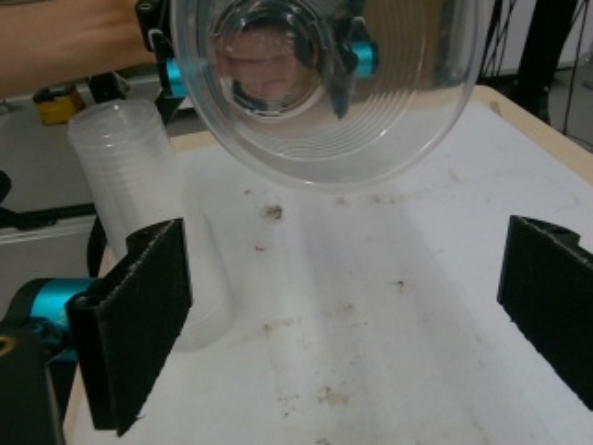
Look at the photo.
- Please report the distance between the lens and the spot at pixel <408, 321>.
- It's about 12 inches away.
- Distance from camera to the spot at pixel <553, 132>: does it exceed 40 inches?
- nope
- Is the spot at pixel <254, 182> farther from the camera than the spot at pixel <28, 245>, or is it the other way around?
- I'd go with the spot at pixel <28, 245>.
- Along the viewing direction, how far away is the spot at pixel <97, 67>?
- 12 inches, roughly.
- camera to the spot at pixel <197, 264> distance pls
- That's 11 inches.
